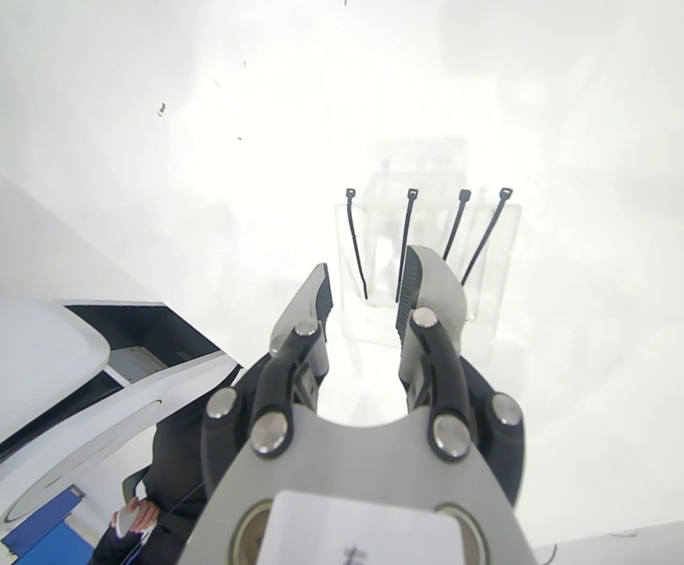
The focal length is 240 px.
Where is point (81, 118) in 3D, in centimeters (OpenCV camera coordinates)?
(-26.6, -13.8, 22.4)

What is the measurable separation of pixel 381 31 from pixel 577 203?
146mm

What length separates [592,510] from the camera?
19.6cm

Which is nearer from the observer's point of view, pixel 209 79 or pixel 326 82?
pixel 326 82

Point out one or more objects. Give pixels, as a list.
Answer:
- zip ties [407, 230]

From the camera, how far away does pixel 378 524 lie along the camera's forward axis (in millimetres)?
43

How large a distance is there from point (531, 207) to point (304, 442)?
161 mm

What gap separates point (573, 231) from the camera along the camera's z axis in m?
0.14

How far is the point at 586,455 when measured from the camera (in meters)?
0.18

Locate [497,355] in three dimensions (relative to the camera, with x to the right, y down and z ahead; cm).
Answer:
(10.1, 6.8, 17.8)

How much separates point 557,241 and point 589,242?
1.5 cm

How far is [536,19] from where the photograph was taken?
4.48 inches

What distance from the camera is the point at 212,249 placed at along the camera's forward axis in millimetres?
232

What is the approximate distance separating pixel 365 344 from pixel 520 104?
0.20 m

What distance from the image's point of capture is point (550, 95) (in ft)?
0.40

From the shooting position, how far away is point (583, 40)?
111 mm

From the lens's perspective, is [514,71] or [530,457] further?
[530,457]
